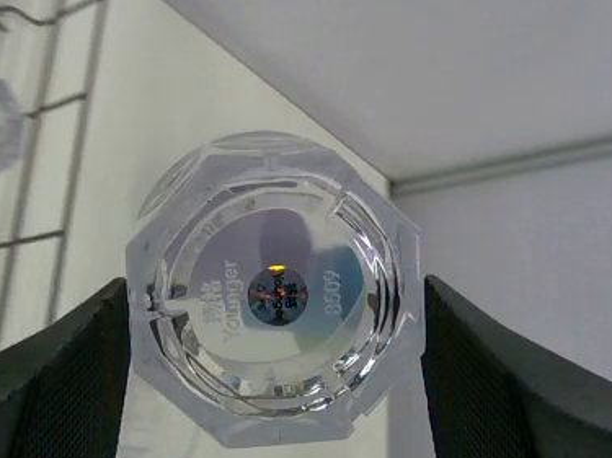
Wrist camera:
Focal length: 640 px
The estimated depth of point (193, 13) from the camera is 67.3 cm.
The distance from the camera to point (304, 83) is 80.6 cm.
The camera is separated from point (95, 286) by 52.5 cm.
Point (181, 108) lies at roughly 64.6 cm from the camera.
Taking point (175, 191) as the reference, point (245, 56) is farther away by 61.2 cm.
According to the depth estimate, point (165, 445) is 56.4 cm from the camera.
